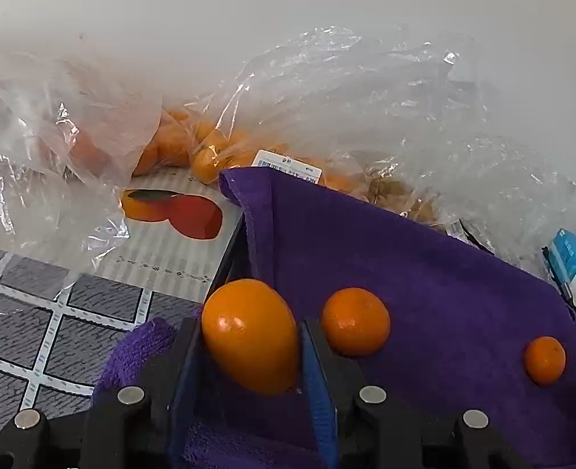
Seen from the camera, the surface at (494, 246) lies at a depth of 31.5 cm.
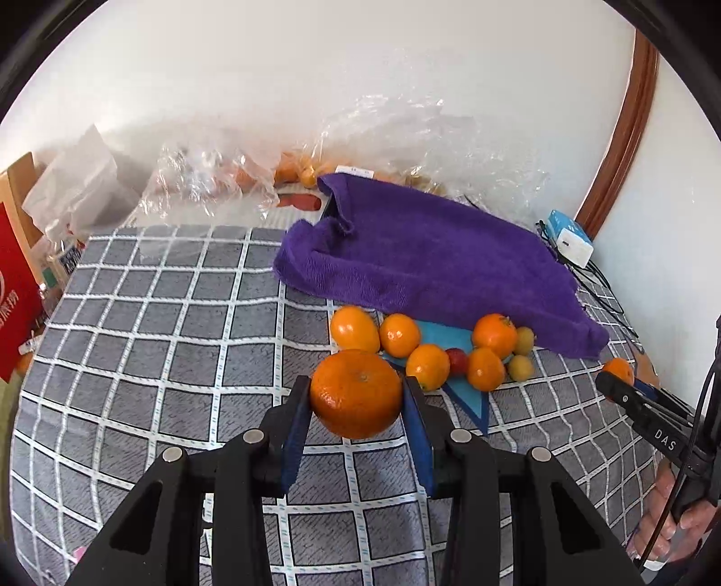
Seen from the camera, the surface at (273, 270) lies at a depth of 22.7 cm.
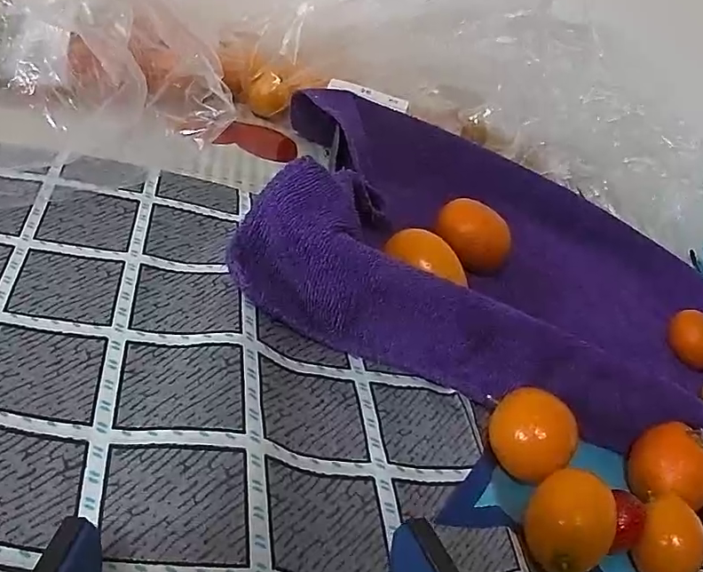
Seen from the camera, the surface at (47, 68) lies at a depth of 23.2 cm.
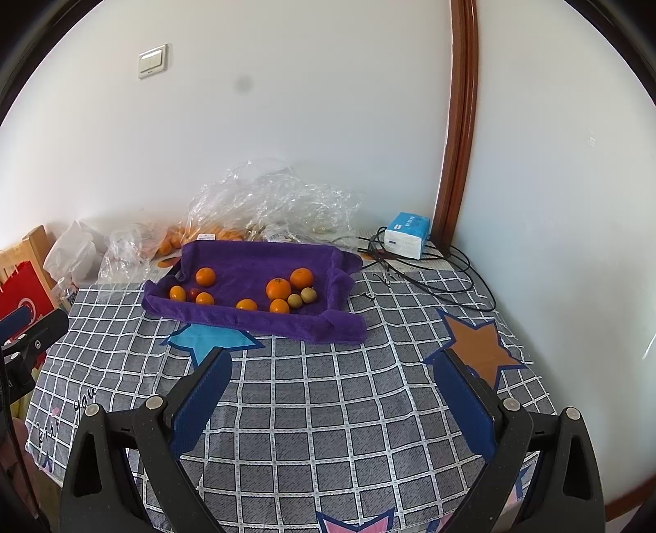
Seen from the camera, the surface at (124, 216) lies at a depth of 55.6 cm.
